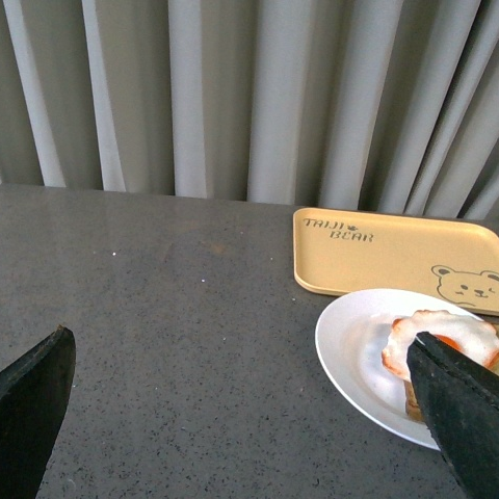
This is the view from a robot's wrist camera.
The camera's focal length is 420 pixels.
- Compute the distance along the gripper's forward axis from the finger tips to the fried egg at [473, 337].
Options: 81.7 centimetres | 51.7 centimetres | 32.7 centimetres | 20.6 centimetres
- 20.6 centimetres
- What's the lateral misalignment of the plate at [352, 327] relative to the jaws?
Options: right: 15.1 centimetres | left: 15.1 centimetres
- right: 15.1 centimetres
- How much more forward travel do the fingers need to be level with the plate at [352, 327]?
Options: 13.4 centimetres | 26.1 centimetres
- 26.1 centimetres
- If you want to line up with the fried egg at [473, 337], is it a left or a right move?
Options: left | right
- right
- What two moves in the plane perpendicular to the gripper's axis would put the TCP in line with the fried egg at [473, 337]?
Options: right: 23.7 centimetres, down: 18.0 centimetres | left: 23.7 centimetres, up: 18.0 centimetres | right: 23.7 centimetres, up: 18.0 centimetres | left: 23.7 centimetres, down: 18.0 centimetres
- right: 23.7 centimetres, down: 18.0 centimetres
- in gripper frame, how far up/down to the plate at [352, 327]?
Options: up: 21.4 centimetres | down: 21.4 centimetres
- down: 21.4 centimetres
